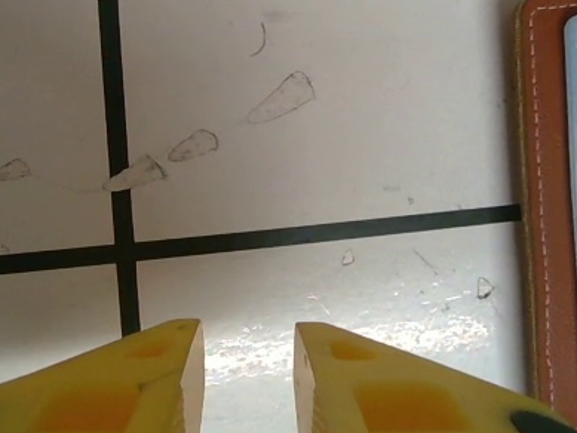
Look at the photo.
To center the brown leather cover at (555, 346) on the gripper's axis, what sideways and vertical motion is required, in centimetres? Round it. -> right 7 cm, then down 3 cm
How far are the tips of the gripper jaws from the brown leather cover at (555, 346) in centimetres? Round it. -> 8 cm
